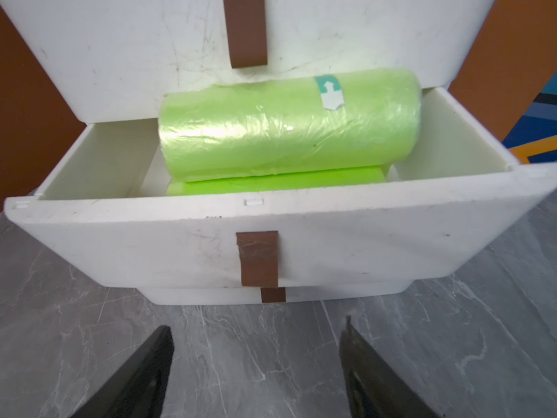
Q: fingertip offset to the bottom drawer at pixel (403,230) in gripper frame? Reply in plain English.

In the end effector's own frame, reaching the bottom drawer at pixel (403,230) takes a move of 0.073 meters to the right, 0.026 meters up and 0.035 meters forward.

To get the top roll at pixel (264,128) straight ahead of the gripper, up or down in its camera view? Reply in plain English.

For the jaws to point directly at the top roll, the camera frame direction is up.

How much more forward travel do the fingers need to be level with the top roll? Reply in plain English.

The fingertips would draw level with the top roll after a forward move of 0.059 meters.

Tell me the sideways distance I'd have to cover to line up with the top roll. Reply in plain English.

Laterally, the top roll lies away from the gripper tips by 0.004 meters to the right.

